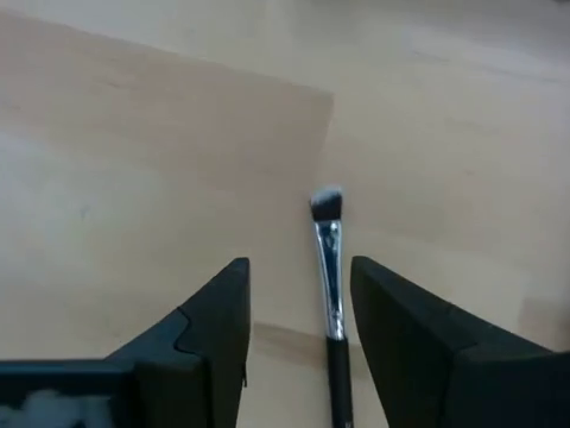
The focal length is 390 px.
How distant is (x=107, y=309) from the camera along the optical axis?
14.6cm

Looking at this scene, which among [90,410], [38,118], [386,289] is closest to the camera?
[90,410]

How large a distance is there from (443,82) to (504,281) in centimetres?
7.8

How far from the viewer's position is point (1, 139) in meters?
0.142

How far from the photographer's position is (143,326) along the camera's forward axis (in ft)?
0.480

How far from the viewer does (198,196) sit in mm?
145

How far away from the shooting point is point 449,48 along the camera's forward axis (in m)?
0.144

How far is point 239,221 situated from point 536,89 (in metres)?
0.121

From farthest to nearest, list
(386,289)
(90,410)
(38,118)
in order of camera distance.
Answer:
1. (38,118)
2. (386,289)
3. (90,410)

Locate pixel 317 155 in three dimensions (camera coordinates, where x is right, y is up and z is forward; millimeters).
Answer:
(12, 22, 145)

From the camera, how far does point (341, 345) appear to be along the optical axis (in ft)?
0.481

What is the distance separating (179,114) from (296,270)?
7.3 cm

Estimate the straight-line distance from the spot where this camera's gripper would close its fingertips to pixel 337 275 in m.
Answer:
0.040

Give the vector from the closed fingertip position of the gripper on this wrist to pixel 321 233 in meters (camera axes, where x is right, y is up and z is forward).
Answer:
(0.007, 0.010, 0.036)

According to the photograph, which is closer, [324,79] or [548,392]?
[548,392]

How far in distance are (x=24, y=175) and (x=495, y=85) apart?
0.181m

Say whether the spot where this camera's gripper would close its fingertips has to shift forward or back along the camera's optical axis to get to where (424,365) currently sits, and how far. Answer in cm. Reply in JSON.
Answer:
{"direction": "back", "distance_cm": 4.1}

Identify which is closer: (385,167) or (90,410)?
(90,410)

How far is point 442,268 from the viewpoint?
0.148m

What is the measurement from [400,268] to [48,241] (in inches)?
5.30

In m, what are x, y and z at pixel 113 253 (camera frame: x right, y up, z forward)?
(-0.065, -0.015, 0.145)

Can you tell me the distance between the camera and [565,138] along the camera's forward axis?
0.480 ft

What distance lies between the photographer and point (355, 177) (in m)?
0.146

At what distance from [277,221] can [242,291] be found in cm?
6.2

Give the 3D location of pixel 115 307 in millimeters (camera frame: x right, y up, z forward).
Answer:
(-65, -36, 146)

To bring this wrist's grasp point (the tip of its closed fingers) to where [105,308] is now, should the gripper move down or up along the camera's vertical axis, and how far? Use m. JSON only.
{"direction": "down", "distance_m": 0.019}

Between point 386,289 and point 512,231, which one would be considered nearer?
point 386,289
